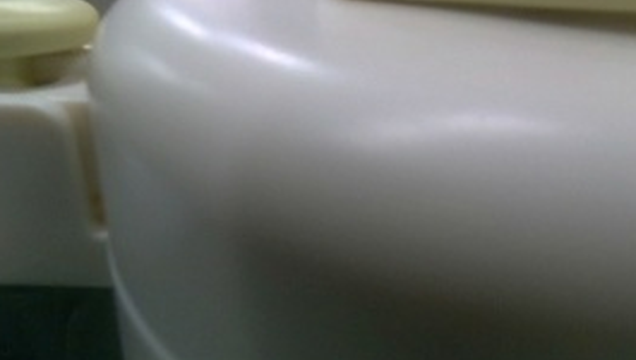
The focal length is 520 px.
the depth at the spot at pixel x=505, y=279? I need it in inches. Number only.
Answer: 1.9
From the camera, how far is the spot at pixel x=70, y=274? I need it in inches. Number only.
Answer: 2.9
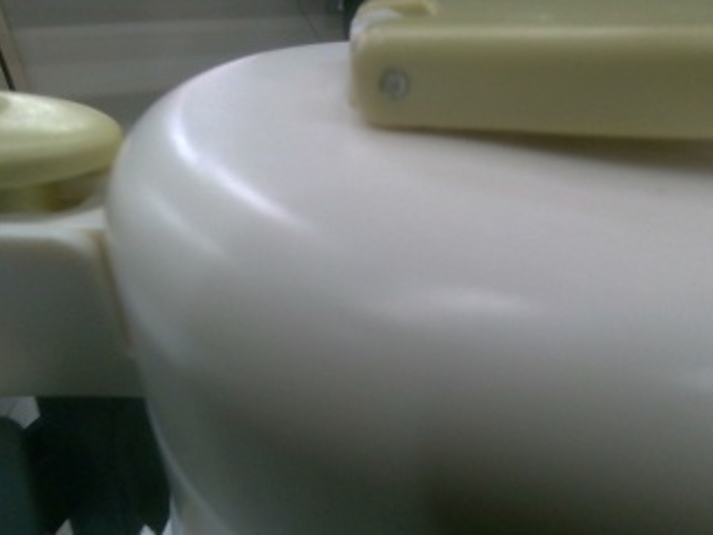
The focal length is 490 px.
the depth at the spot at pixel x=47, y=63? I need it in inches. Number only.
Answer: 44.3
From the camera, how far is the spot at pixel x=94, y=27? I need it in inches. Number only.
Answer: 44.9
